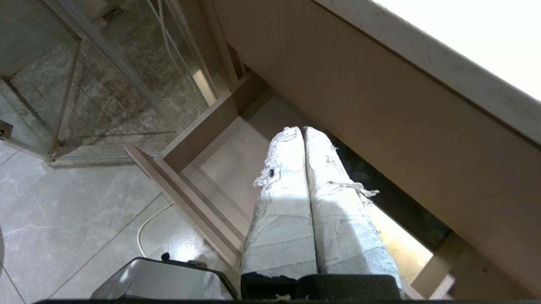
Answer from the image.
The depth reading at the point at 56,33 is 122cm.
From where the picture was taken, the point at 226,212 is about 76cm away.
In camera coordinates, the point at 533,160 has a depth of 27cm.
